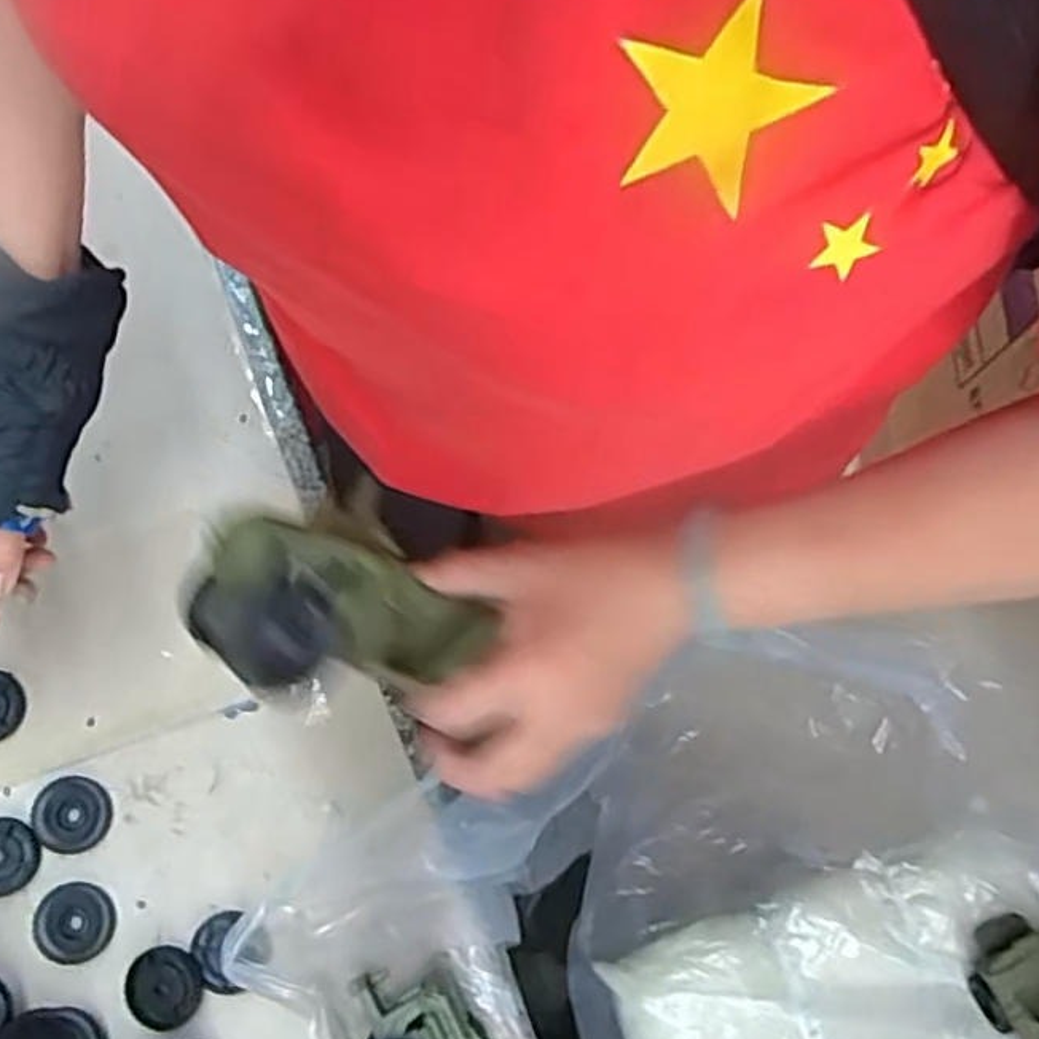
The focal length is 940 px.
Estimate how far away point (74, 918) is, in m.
0.53
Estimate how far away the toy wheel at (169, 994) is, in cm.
52.7
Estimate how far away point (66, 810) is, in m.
0.54
